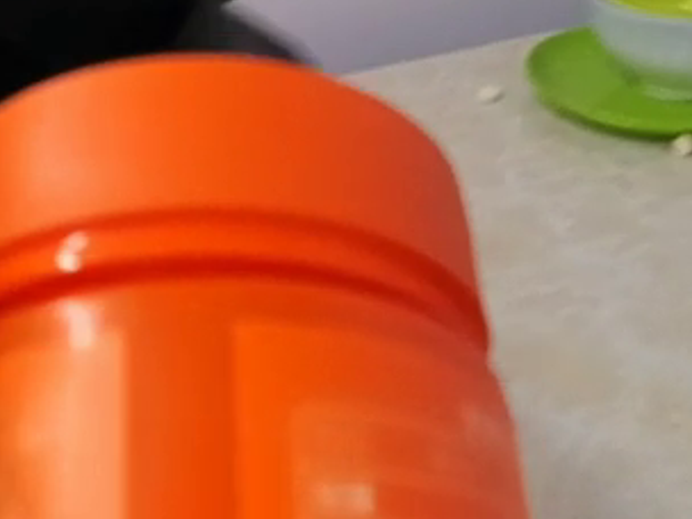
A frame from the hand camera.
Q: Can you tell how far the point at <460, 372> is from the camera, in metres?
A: around 0.083 metres
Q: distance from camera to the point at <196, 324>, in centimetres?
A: around 7.3 centimetres
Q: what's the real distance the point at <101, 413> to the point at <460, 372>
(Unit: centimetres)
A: around 2.7 centimetres
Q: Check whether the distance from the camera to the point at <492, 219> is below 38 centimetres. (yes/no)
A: no
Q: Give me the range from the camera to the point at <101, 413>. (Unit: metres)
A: around 0.070 metres
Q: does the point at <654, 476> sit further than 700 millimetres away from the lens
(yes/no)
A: no
